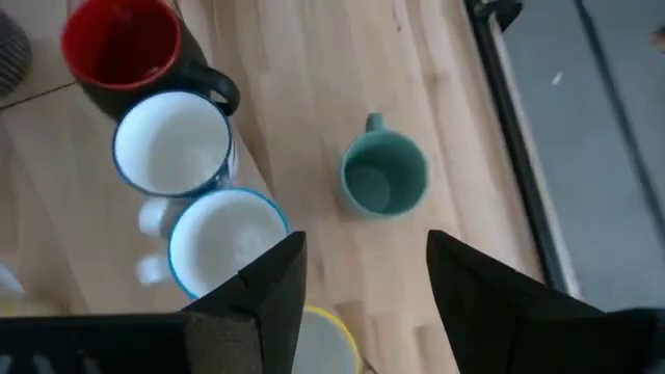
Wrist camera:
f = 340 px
(1) The teal-green mug at (384, 164) is not as close as the dark red mug at (132, 53) to which side edge of the photo, right or left?
Solution: Left.
(2) With a barrier placed midway between the teal-green mug at (384, 164) and the blue-rimmed mug at (230, 226), which side of it in the image, right or left, would the arm reach to grab the blue-rimmed mug at (230, 226)?
Solution: Left.
(3) If the gripper slid straight sideways into the blue-rimmed mug at (230, 226), which side of the blue-rimmed mug at (230, 226), as the camera sees it, would not take the hit, left or right?
Solution: Left.
(4) Suppose the planner flips the frame vertically. Which side, left or right, holds the dark red mug at (132, 53)?
Solution: Left.
(5) In pixel coordinates with the origin at the top-left and y increasing downward, which has the larger y value: the dark red mug at (132, 53) or the teal-green mug at (384, 164)?
Solution: The teal-green mug.
